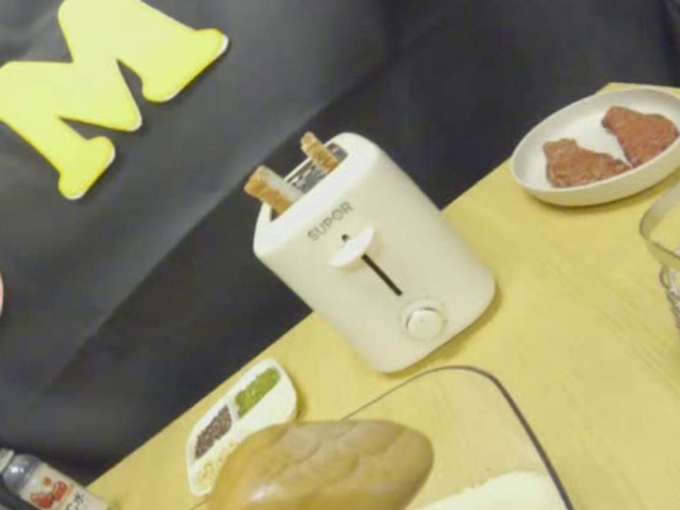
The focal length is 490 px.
- further back: the toaster located at x=374, y=252 or the surface at x=90, y=27: The surface at x=90, y=27
- depth reading for the surface at x=154, y=33: 58.4 centimeters
- more distant of the surface at x=250, y=164 / the surface at x=302, y=287: The surface at x=250, y=164
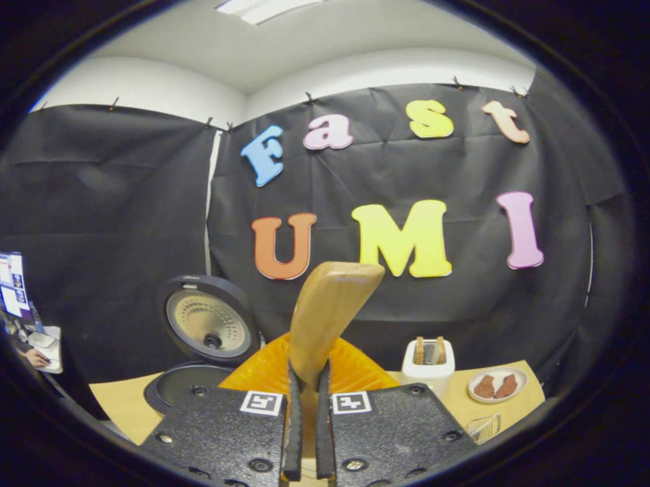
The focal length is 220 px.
- further back: the surface at x=248, y=395 or the wooden spoon located at x=326, y=318: The wooden spoon located at x=326, y=318
- depth reading for the surface at x=214, y=147: 106.2 centimeters
- more distant of the surface at x=348, y=380 / the surface at x=387, y=153: The surface at x=387, y=153
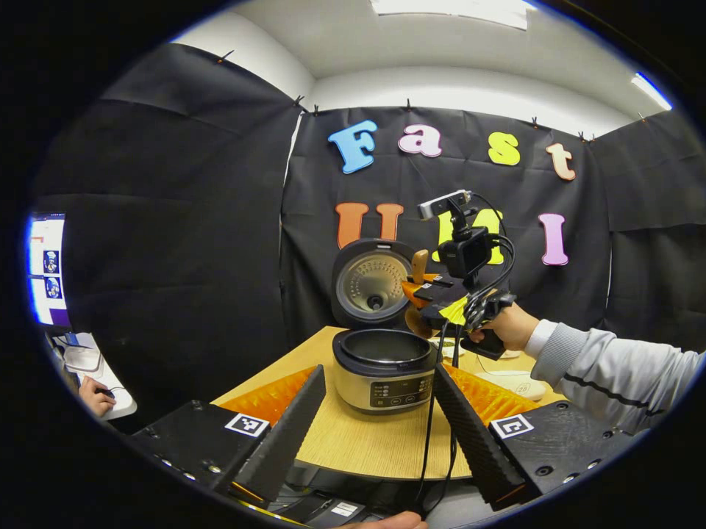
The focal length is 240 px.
- further back: the surface at x=296, y=103 or the wooden table located at x=360, y=441: The surface at x=296, y=103
- depth reading for the surface at x=328, y=202: 106.5 centimeters
- more distant of the rice cooker located at x=385, y=379 / the surface at x=291, y=283: The surface at x=291, y=283
